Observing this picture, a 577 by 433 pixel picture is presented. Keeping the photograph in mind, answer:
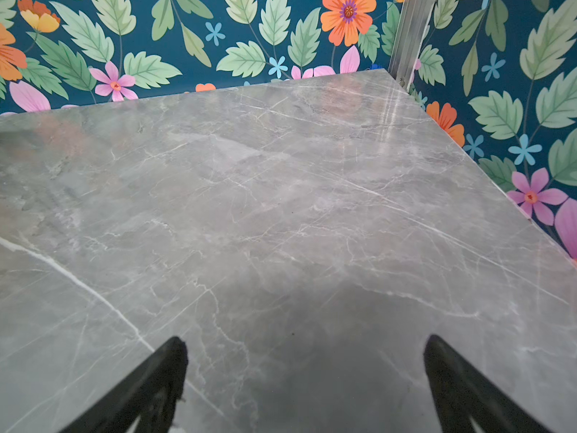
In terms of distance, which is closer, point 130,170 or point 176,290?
point 176,290

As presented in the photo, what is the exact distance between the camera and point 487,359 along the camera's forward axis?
5.74 inches

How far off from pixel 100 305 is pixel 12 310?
0.063 metres

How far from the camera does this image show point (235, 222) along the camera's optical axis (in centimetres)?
22.1

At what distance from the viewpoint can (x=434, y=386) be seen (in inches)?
3.47

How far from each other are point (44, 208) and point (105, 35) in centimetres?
23.5

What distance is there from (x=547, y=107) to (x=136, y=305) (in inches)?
15.62

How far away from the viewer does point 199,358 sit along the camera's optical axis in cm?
15.9

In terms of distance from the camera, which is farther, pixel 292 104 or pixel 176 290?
pixel 292 104

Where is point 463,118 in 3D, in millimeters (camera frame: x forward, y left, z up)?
(316, -238, 125)

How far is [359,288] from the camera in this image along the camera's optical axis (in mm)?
178

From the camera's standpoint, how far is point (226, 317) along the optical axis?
0.173m

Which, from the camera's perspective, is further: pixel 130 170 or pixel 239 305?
pixel 130 170

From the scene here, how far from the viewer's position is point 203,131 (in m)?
0.311

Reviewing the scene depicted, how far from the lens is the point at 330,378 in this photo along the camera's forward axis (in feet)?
0.483

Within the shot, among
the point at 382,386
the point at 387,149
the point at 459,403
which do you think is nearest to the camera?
the point at 459,403

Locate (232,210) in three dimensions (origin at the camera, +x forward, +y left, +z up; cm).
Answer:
(23.0, 5.1, 0.5)

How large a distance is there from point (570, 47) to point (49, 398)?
459 mm

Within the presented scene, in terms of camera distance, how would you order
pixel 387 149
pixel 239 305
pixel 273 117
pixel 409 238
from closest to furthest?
pixel 239 305 → pixel 409 238 → pixel 387 149 → pixel 273 117

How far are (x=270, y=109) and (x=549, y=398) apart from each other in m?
0.354

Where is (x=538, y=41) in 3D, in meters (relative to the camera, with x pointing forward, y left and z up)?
(0.221, -0.244, 0.161)

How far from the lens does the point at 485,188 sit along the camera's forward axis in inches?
9.04

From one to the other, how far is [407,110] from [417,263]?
0.223 metres
